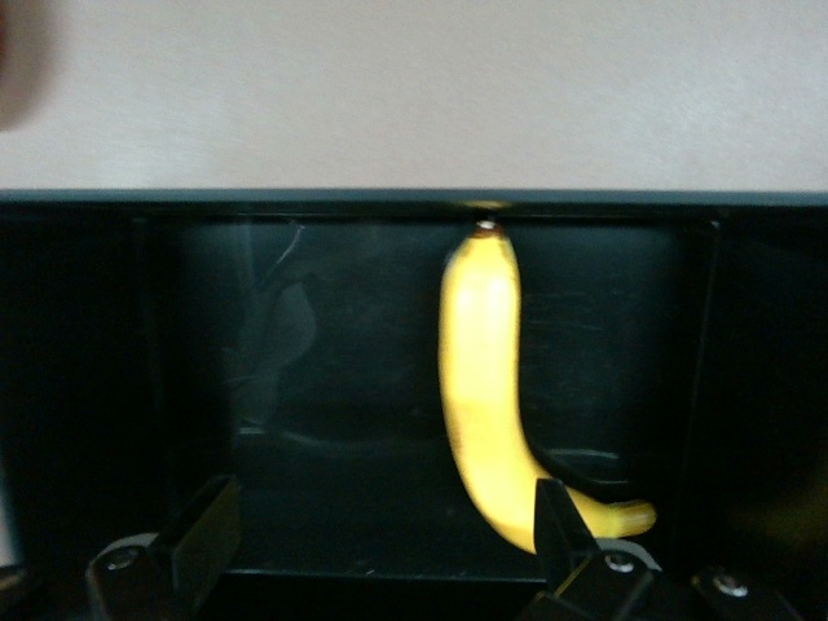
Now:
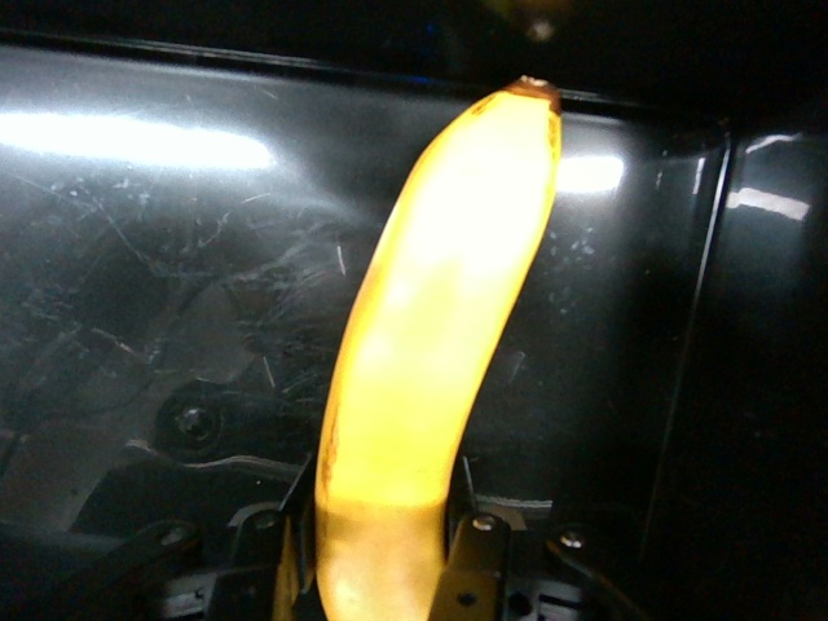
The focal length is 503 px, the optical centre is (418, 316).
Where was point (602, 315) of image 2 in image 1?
[657, 330]
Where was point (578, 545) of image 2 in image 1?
on the gripper
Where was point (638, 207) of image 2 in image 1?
[674, 269]
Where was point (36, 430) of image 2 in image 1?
[337, 424]
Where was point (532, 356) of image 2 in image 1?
[618, 357]
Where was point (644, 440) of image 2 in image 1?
[687, 398]
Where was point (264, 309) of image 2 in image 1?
hidden
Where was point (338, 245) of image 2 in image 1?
hidden
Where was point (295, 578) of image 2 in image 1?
on the gripper
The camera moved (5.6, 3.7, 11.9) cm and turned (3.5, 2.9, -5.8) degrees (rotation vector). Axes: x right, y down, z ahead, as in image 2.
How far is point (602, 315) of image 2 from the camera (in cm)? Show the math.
Same point in image 1: (657, 330)
Lens distortion: small
Without the rotation = (657, 330) rotated by (-3.5, -2.9, 5.8) degrees = (624, 383)
Disparity in y = 383 - 315 = 68 px
Pixels from centre = 383 - 316 = 67 px
Depth = (focal length * move down - pixels from centre * move ahead) / disparity = (503 * 3.7 - 67 * 11.9) / 68 = (1861.1 - 797.3) / 68 = 1063.8 / 68 = 15.6 cm
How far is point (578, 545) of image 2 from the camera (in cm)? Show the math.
Same point in image 1: it moves with the camera, so can't triangulate
Depth by eye ~ 10.8 cm
